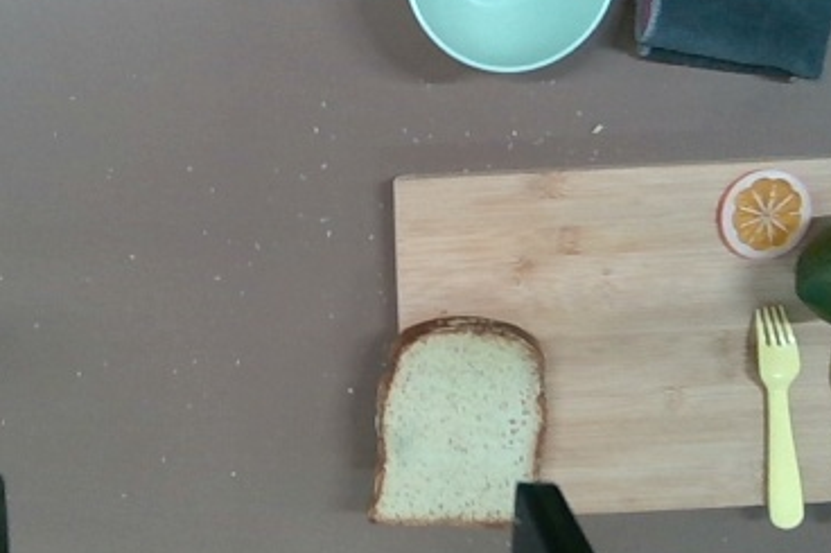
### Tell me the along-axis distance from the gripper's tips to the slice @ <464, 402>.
384mm.

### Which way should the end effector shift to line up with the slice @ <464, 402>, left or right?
Right.

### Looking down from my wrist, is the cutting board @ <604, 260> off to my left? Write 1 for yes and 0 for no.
0

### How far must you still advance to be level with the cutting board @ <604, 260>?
392mm.

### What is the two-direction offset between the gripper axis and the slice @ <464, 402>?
Right by 103mm, then down by 125mm.

